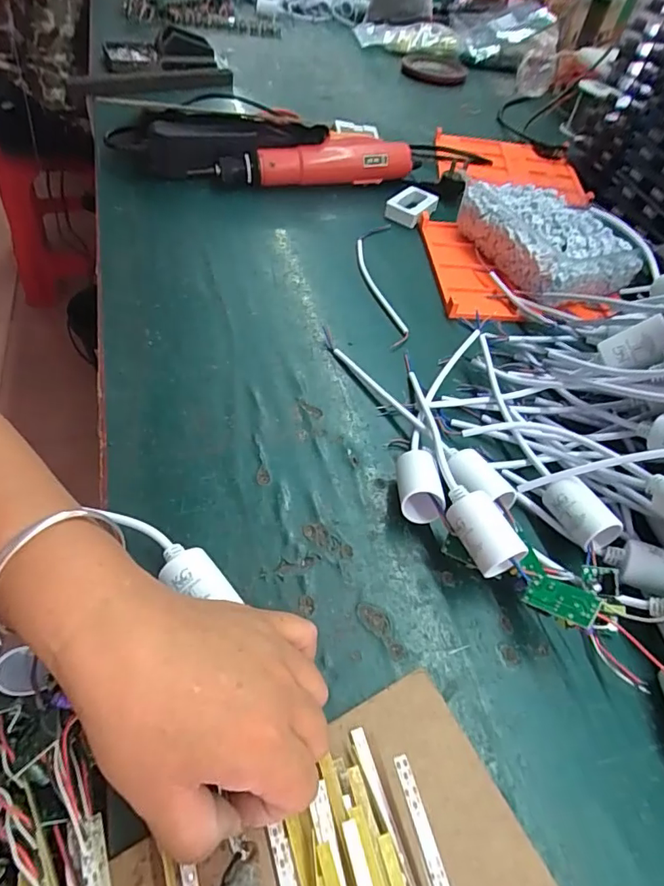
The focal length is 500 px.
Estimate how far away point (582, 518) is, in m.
0.30
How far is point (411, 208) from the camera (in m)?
0.56
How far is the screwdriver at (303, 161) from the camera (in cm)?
57.9
